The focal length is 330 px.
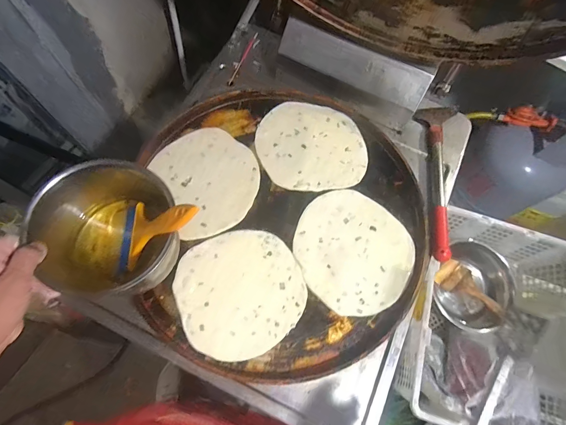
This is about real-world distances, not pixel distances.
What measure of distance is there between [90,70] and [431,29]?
0.942m

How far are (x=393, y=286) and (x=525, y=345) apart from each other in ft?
1.501

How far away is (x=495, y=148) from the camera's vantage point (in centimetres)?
96.7

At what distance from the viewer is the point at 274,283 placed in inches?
23.23

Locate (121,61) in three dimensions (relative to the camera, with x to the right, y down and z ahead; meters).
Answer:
(-0.514, -0.482, 1.047)

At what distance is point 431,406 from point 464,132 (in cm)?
59.6

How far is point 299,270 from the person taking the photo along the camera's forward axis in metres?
0.599

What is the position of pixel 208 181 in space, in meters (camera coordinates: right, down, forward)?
(-0.146, -0.062, 0.649)

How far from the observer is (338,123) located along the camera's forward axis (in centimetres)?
70.2

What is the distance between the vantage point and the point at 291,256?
24.02 inches

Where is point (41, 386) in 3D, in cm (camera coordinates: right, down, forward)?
(-75.1, 54.1, 102.3)

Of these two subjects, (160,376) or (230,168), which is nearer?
(230,168)

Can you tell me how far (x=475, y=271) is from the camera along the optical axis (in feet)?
2.779

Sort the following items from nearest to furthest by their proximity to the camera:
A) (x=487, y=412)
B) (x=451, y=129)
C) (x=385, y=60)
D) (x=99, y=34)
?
(x=487, y=412), (x=385, y=60), (x=451, y=129), (x=99, y=34)

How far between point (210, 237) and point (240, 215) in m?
0.070

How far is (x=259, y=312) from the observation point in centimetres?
56.9

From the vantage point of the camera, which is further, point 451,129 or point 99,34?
point 99,34

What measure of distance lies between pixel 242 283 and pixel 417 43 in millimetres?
527

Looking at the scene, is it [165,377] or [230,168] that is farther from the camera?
[165,377]

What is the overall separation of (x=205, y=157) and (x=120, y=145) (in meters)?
0.718

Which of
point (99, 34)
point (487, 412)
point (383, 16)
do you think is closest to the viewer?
point (487, 412)

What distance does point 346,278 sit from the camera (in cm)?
59.9

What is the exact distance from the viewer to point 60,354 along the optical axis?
1.066 m
